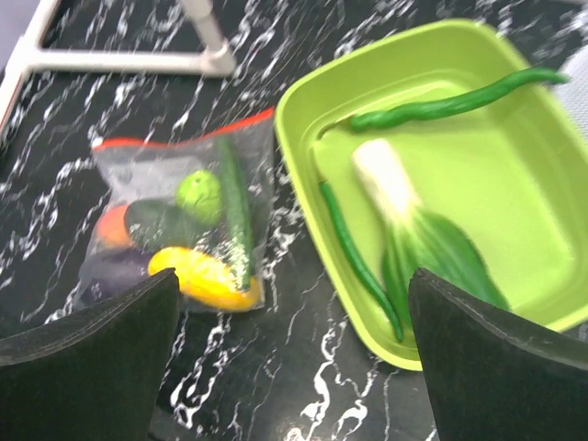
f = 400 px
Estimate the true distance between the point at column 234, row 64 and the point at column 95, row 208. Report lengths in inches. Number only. 11.3
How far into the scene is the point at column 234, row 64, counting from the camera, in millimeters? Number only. 582
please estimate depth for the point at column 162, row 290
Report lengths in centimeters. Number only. 12.9
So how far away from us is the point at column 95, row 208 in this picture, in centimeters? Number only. 56.4
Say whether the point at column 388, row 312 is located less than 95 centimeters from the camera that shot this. yes
